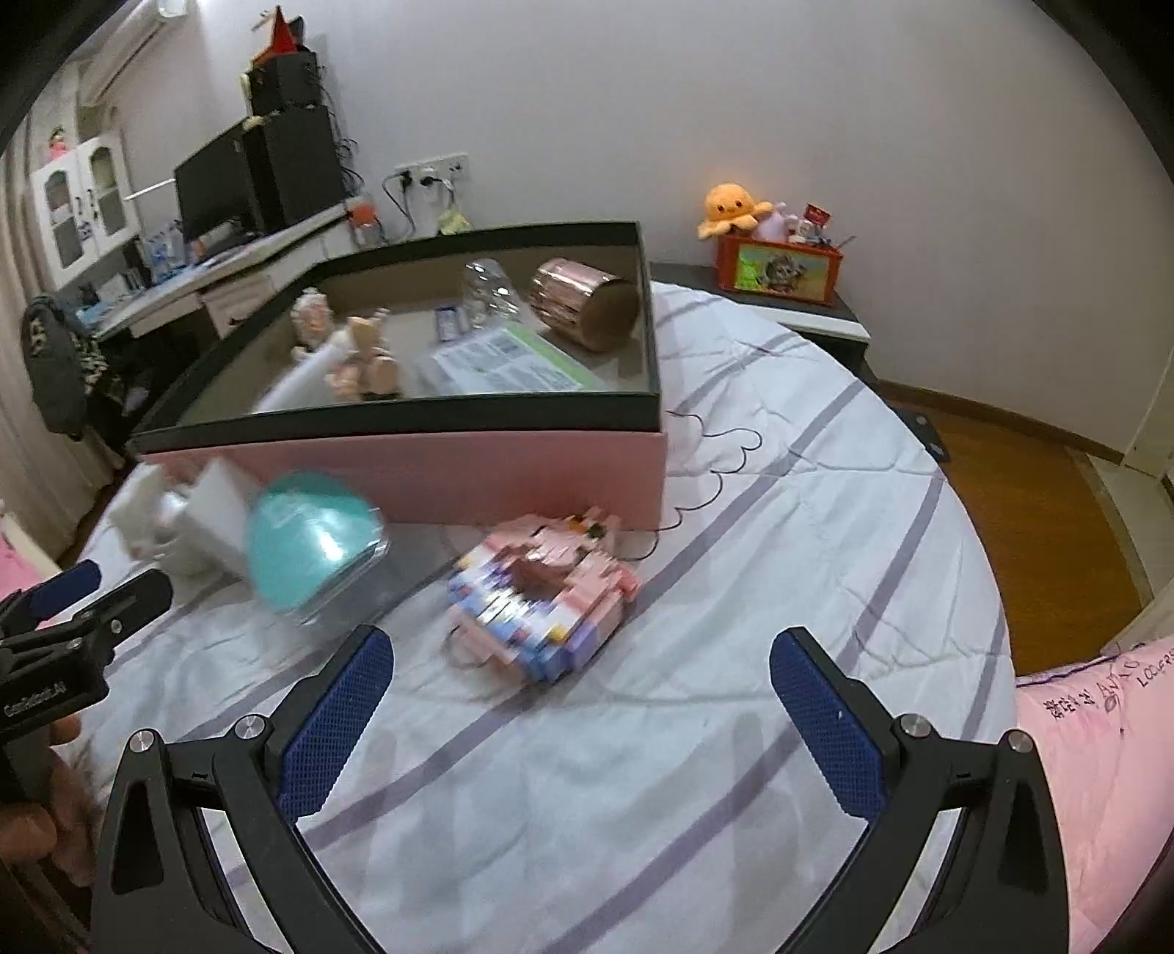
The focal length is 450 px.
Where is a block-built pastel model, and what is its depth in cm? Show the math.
Position in the image: (540, 594)
Endpoints: (456, 627), (630, 568)
Span in the image = sqrt((630 - 456)**2 + (627 - 568)**2) = 184 px
Actual span ~ 5.6 cm
Distance from the camera = focal length * actual span / span in the image = 450 * 5.6 / 184 = 13.7 cm
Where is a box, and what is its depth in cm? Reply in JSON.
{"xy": [784, 269], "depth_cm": 97.6}
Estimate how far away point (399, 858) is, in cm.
9.3
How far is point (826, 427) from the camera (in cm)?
20.0
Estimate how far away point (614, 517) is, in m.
0.162
